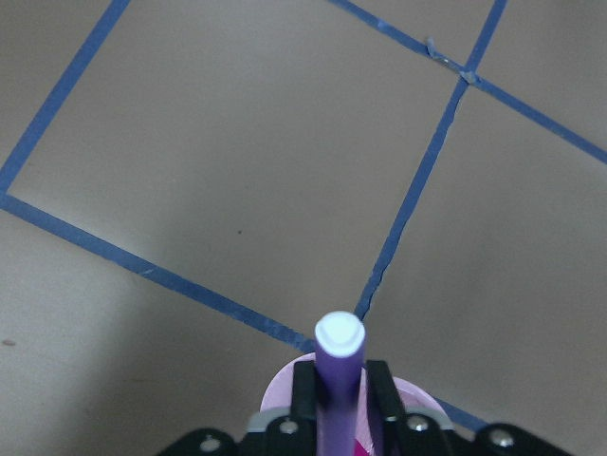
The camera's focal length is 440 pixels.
The end effector points straight at the purple pen after shifting 0 centimetres to the left and 3 centimetres up.
